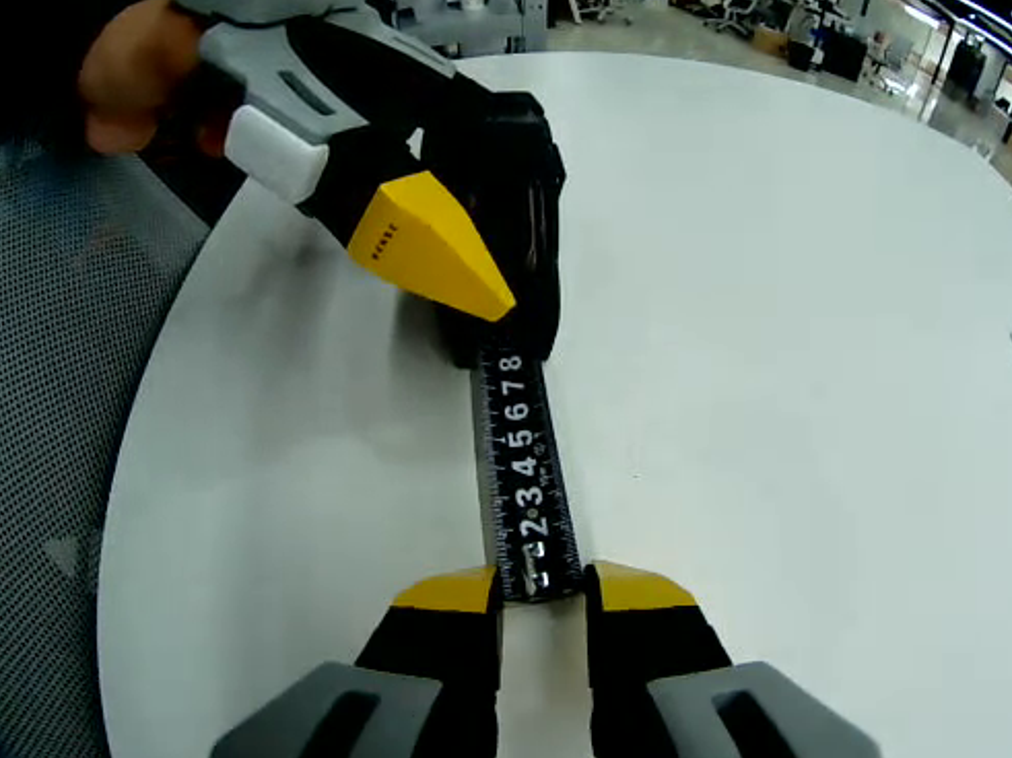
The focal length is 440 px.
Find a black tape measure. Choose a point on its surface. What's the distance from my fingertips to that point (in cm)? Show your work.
Where the fingertips would meet: pixel (542, 562), depth ≈ 12.5 cm
Black tape measure: pixel (524, 499), depth ≈ 12.5 cm
Ahead = object depth - fingertip depth = 12.5 - 12.5 = 0.0 cm
Right of the fingertips ≈ -0.5 cm
Down from the fingertips ≈ -2.1 cm
Straight-line distance = sqrt(ahead^2 + right^2 + down^2) = sqrt(0.0^2 + (-0.5)^2 + (-2.1)^2) = 2.2 cm
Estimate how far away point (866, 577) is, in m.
0.11
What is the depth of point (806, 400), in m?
0.16
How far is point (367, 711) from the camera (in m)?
0.05
